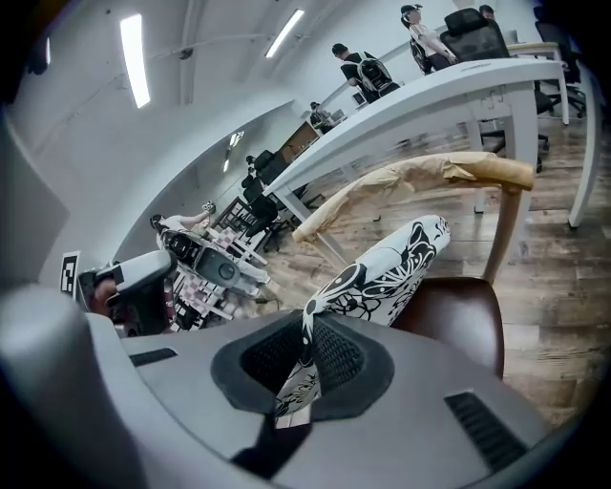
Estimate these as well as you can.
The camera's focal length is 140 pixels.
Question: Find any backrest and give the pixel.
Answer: 420,176

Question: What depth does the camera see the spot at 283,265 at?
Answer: 5.7 ft

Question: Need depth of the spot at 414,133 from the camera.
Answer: 0.6 ft

